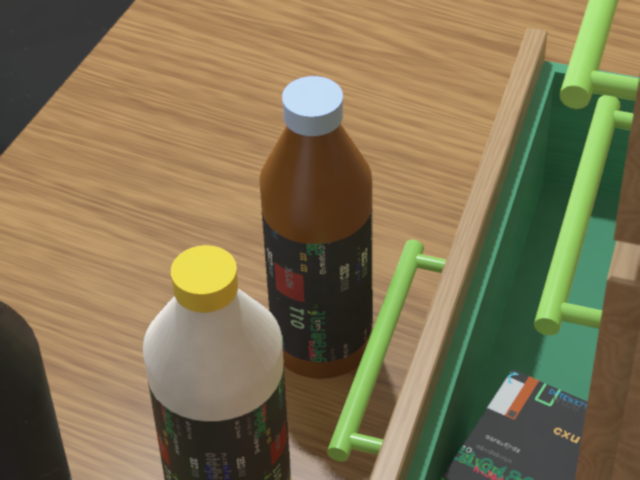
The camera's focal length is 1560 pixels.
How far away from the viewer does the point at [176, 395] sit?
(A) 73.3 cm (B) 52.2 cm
(A)
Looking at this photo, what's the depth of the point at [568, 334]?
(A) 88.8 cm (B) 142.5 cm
(A)
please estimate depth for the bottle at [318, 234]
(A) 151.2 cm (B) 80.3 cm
(B)
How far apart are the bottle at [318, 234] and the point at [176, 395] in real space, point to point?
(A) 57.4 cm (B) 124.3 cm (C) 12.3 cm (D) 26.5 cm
(C)
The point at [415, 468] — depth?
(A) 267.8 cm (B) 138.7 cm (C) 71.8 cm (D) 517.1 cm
(C)
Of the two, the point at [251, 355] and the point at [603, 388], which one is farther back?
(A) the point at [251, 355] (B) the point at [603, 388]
(A)
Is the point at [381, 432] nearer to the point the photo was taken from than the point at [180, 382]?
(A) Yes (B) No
(B)
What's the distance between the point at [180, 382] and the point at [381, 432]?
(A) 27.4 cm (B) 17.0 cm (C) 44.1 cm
(B)
